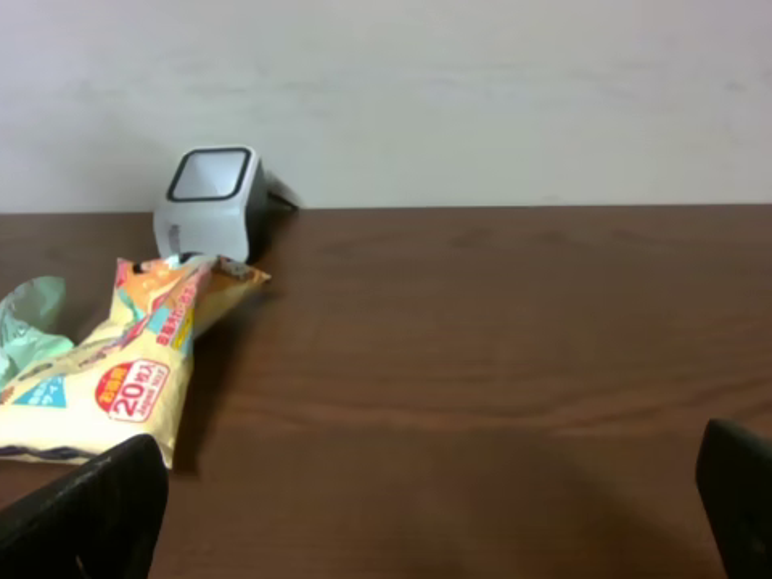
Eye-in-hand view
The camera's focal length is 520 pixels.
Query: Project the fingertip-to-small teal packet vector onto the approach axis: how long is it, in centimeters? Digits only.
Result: 22.5
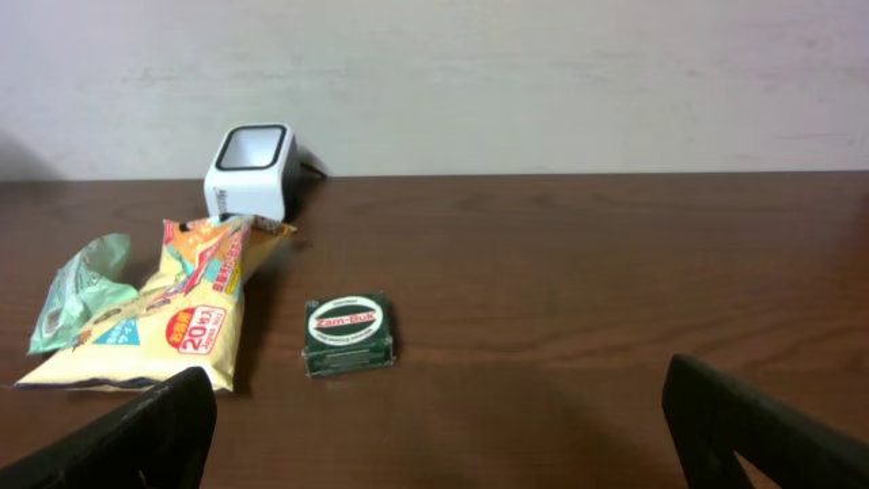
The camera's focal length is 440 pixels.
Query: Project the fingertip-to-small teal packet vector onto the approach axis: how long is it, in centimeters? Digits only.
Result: 22.4
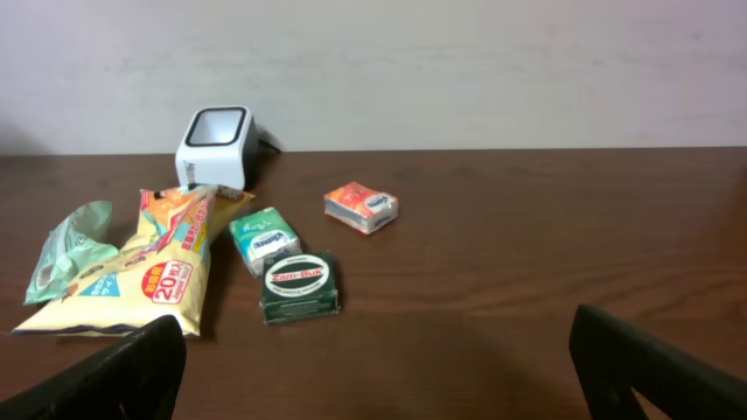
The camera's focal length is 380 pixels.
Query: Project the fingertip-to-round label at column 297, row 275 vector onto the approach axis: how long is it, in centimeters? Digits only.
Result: 20.1
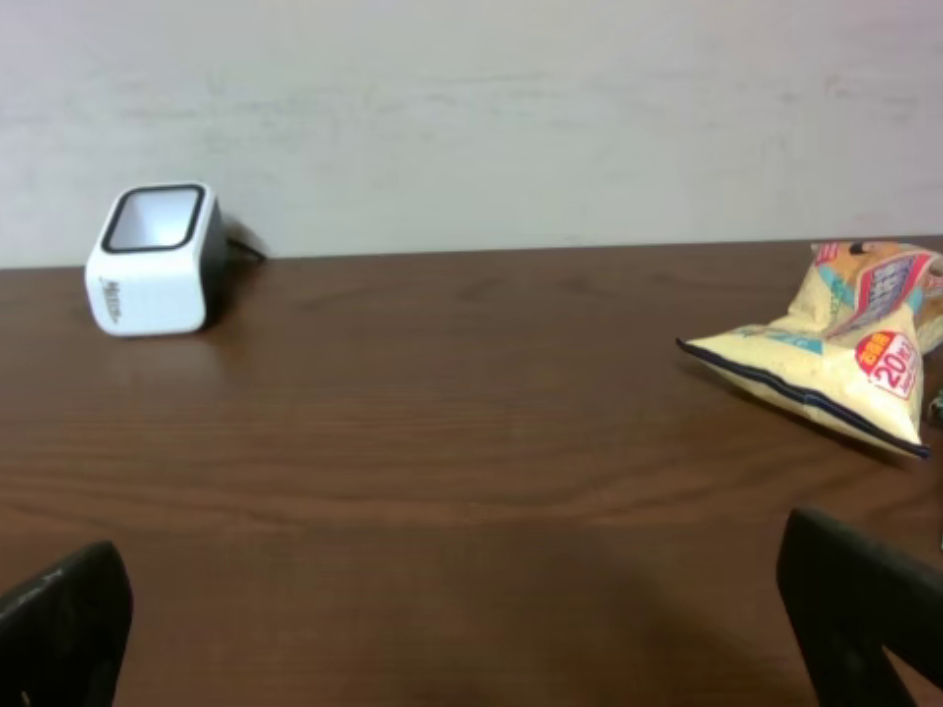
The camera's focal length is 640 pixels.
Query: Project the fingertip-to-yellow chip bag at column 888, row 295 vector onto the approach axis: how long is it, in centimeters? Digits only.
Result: 28.7
